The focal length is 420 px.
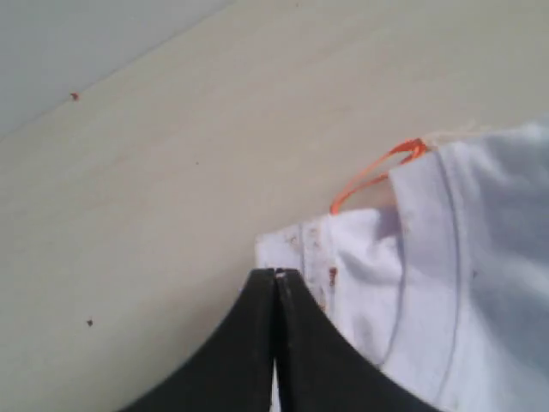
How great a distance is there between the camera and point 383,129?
0.197 m

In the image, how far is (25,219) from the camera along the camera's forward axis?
11.26 inches

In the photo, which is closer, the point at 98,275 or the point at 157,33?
the point at 98,275

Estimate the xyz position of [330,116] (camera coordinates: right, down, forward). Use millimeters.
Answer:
(29, -36, 215)

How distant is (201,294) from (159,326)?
24 millimetres

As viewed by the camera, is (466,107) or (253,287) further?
(466,107)

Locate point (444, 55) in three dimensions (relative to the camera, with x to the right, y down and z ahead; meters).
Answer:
(0.082, -0.063, 0.203)

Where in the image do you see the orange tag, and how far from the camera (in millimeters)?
(369, 176), 188 millimeters

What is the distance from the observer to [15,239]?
280 millimetres

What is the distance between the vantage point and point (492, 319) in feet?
0.454

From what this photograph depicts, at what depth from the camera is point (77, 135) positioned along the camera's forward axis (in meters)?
0.310

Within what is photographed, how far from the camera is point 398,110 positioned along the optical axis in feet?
0.652

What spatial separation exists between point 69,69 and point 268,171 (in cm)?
20.9

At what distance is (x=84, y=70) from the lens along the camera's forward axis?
332 mm

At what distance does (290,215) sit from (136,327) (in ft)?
0.295

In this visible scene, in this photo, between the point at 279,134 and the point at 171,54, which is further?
the point at 171,54

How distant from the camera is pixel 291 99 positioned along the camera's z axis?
23.4 centimetres

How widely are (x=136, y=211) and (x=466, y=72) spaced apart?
185 millimetres

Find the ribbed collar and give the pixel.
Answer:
(425,258)
